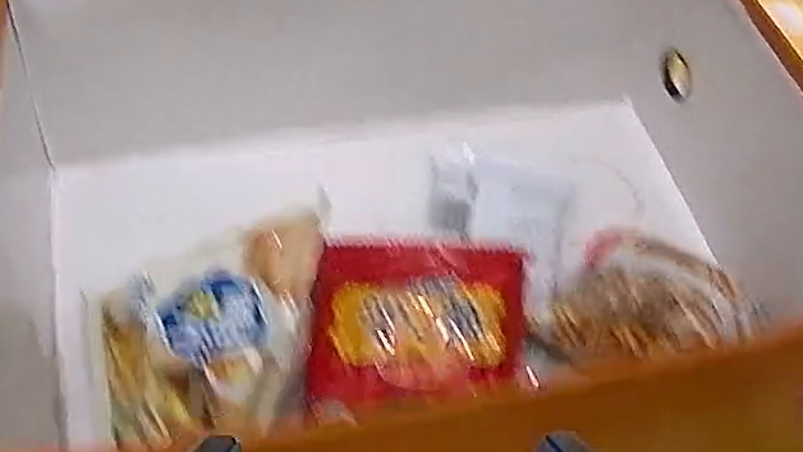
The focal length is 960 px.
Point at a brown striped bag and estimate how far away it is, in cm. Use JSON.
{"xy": [648, 309], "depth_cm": 32.6}
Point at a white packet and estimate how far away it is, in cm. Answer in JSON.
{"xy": [501, 193], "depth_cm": 40.6}
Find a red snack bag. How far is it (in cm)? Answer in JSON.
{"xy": [418, 322], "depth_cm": 34.0}
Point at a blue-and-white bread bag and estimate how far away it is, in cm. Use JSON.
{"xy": [194, 334], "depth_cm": 30.2}
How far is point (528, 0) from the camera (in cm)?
40.2
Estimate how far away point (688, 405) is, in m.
0.260
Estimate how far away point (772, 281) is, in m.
0.361
